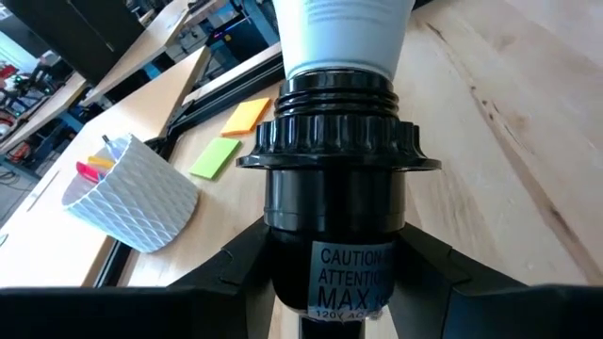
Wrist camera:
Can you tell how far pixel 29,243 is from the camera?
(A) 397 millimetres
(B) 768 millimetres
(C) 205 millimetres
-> (B) 768 millimetres
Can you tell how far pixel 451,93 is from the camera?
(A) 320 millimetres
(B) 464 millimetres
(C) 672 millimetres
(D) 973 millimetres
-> (A) 320 millimetres
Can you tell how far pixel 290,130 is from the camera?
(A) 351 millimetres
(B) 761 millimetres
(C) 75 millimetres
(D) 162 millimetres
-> (C) 75 millimetres
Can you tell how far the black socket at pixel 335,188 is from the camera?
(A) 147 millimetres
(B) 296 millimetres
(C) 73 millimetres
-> (C) 73 millimetres
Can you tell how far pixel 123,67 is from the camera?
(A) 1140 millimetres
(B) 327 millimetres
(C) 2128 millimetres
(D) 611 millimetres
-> (C) 2128 millimetres
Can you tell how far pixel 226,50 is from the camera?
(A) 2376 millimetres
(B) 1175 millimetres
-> (A) 2376 millimetres
